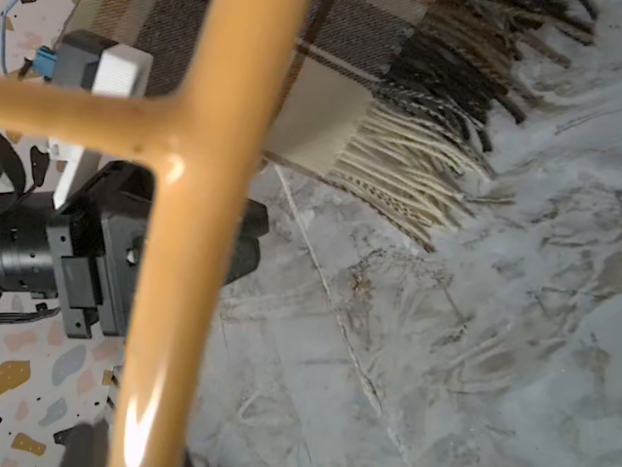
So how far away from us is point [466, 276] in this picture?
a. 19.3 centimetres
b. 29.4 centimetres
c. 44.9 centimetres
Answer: c
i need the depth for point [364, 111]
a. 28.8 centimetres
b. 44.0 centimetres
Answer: b
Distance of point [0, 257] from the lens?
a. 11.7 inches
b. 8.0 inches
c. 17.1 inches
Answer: a
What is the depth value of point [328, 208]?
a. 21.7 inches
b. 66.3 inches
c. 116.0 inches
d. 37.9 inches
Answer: a
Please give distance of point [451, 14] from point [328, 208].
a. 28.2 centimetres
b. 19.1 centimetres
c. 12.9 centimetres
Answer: b
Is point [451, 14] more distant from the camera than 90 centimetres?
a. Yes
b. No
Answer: b
